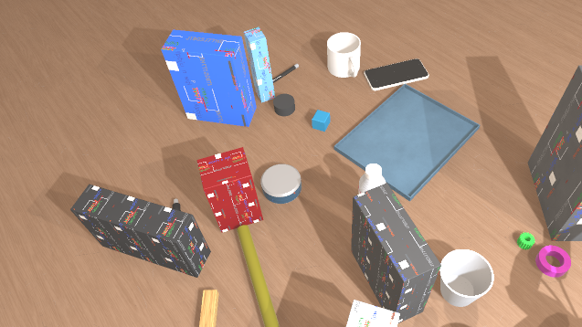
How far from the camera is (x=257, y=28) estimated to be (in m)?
1.058

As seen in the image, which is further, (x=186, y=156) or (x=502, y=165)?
(x=186, y=156)

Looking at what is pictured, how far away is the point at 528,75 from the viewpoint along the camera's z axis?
1.158 meters

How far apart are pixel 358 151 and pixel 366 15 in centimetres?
49.9

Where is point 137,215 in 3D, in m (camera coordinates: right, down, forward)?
(-0.269, 0.091, 0.836)

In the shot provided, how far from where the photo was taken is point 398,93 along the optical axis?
3.786 feet

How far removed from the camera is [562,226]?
84.6 cm

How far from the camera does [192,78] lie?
3.423 feet

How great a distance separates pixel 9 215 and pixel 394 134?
86.6 cm

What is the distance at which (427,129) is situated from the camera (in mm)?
1079

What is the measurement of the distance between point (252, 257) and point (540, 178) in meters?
0.596

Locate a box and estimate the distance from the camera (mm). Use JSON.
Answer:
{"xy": [259, 64], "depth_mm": 1086}

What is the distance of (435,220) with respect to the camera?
0.939 meters

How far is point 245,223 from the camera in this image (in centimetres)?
96.3

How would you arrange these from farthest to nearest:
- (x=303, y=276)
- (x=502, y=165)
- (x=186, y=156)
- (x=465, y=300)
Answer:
(x=186, y=156) > (x=502, y=165) > (x=303, y=276) > (x=465, y=300)

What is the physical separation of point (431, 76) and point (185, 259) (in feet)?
2.466

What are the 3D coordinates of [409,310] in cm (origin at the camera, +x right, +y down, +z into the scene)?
(20.0, 24.7, 78.7)
